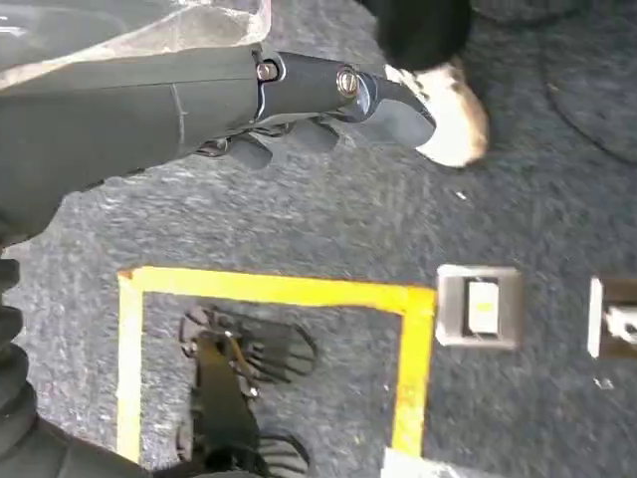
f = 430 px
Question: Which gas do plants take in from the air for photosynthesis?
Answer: Carbon dioxide

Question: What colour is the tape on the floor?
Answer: Yellow

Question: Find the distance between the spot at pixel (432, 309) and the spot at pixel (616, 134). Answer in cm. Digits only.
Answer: 35.6

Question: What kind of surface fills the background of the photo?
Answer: Grey carpeted floor

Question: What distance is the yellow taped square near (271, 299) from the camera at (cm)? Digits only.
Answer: 73.2

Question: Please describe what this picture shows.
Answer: A dark robotic hand reaches over a grey carpet marked with yellow tape, with robot feet inside the tape, metal floor fittings to the right and a person's light-coloured shoe near the top.

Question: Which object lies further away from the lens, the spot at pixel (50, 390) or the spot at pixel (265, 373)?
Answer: spot at pixel (50, 390)

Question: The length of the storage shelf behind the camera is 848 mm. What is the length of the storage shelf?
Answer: 848 mm

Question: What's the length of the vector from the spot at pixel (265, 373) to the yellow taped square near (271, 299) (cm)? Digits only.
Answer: 12.6

